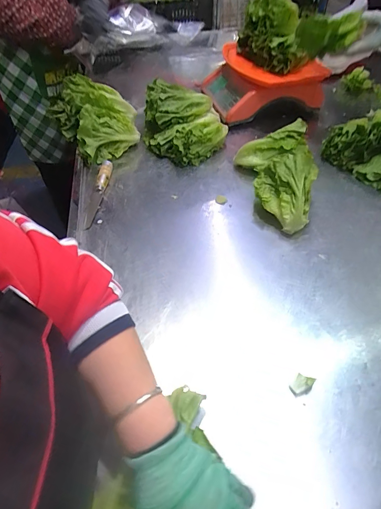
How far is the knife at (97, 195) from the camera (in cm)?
73.3
